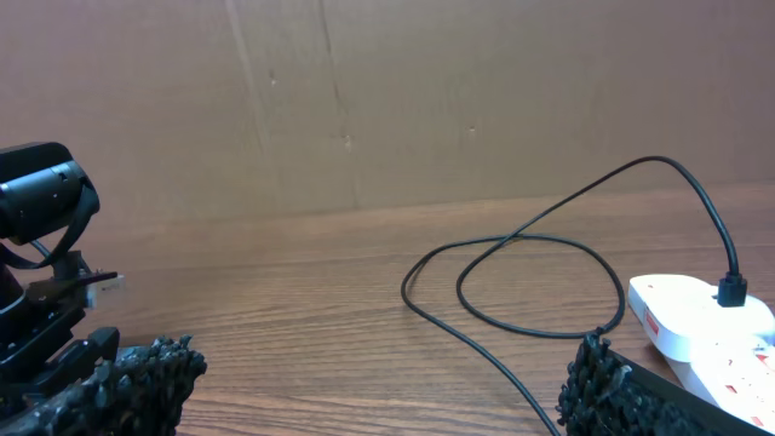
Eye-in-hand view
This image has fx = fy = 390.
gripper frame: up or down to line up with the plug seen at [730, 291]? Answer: down
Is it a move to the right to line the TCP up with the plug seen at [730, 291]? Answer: yes
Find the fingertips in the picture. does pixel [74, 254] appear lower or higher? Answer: higher
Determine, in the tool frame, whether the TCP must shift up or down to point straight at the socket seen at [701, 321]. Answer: down
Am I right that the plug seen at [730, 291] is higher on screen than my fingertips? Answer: yes
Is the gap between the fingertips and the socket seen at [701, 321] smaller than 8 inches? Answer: no
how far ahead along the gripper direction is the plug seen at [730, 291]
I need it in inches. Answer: approx. 6.0 inches
